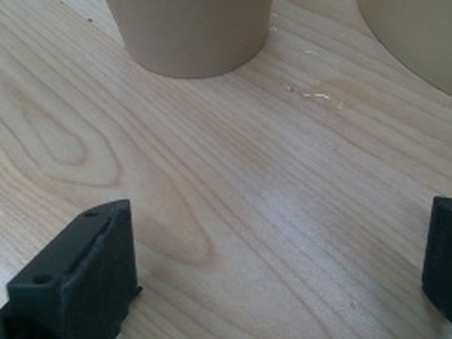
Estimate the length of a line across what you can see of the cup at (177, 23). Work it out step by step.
Actual span ≈ 4.9 cm
Edges: (117, 23), (268, 23)
Span in pixels = 268 - 117 = 151 px
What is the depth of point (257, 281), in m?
0.104
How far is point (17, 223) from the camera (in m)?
0.112
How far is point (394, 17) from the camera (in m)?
0.139
